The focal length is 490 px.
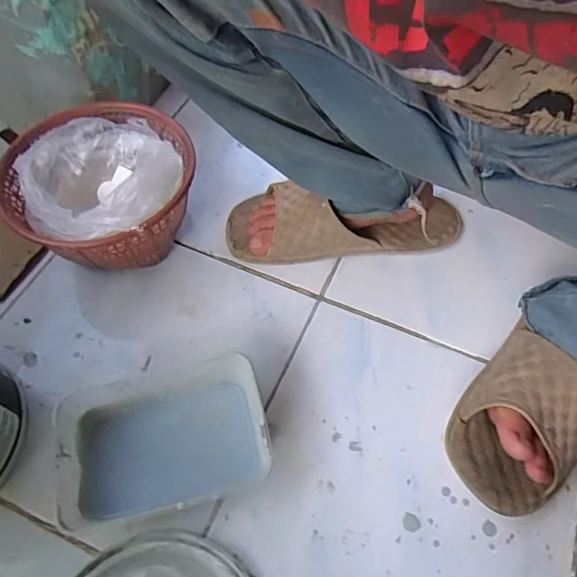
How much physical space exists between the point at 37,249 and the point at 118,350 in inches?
6.57

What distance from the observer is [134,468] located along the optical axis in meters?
0.430

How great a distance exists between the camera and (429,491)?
427 mm

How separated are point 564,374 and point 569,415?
0.116 feet

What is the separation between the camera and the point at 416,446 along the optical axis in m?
0.446

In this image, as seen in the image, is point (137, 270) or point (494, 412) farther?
point (137, 270)

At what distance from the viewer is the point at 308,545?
1.346 feet

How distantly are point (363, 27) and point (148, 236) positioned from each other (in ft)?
1.053

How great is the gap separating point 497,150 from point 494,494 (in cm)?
27.1

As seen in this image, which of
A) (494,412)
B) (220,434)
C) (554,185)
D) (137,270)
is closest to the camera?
(554,185)

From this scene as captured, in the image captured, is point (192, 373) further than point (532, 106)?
Yes

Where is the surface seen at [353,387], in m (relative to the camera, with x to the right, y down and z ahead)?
(0.064, 0.097, 0.478)

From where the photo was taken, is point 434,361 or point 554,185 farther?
point 434,361

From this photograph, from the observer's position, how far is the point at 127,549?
0.406m

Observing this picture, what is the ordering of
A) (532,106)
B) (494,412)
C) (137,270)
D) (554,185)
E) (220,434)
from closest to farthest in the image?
(532,106) → (554,185) → (494,412) → (220,434) → (137,270)

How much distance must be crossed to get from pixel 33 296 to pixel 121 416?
189mm

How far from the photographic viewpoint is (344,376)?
48.4 centimetres

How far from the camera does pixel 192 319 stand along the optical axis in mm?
515

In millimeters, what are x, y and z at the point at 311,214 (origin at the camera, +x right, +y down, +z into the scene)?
(24, -78, 517)

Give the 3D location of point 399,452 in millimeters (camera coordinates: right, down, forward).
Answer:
(102, 150, 444)

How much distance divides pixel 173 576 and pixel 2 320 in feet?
1.041

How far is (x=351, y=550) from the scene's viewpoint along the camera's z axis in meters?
0.407

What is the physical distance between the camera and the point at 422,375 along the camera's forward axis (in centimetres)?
48.2
